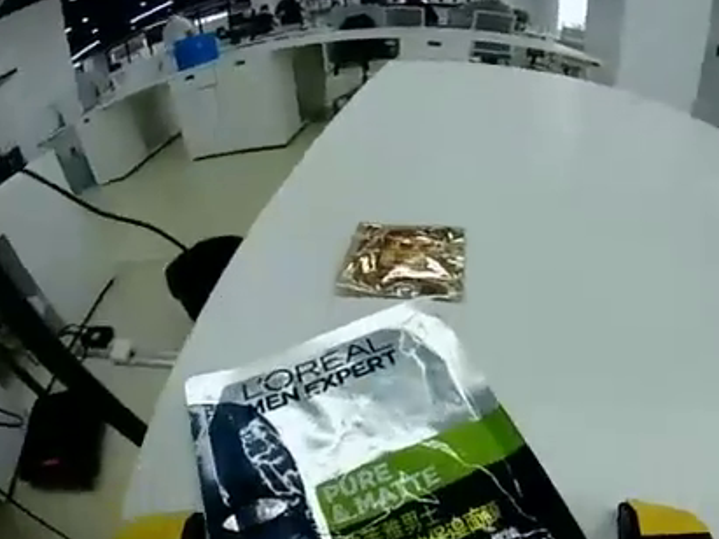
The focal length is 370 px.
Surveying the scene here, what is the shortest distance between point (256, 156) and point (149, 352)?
160.4cm

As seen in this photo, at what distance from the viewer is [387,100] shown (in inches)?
18.92

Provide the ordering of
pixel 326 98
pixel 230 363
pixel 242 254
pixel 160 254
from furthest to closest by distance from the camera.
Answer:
pixel 326 98, pixel 160 254, pixel 242 254, pixel 230 363

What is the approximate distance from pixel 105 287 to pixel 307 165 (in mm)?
1781

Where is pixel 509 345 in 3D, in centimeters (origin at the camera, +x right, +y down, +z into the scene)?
(6.5, 3.2, 14.9)

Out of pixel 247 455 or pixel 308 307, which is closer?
pixel 247 455

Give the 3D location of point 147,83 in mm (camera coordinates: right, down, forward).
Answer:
(-1630, -1508, 2242)

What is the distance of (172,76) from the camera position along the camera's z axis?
208.9 centimetres

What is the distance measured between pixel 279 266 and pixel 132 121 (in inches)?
134.43

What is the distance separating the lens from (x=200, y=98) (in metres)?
2.20

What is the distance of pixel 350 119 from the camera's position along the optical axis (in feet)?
1.38

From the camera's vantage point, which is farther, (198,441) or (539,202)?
(539,202)

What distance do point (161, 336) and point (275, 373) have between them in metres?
1.34

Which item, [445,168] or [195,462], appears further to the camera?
[445,168]

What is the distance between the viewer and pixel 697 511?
7.3 centimetres

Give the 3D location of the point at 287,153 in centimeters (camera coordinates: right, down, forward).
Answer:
(-48.8, -79.2, 238.1)

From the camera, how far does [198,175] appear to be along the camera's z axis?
2.34 m

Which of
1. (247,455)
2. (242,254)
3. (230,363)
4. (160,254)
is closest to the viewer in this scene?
(247,455)

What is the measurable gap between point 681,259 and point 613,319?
107 millimetres

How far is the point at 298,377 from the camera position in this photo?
0.15 metres

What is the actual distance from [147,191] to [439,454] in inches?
110.70

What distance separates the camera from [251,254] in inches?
8.77

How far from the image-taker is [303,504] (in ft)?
0.34
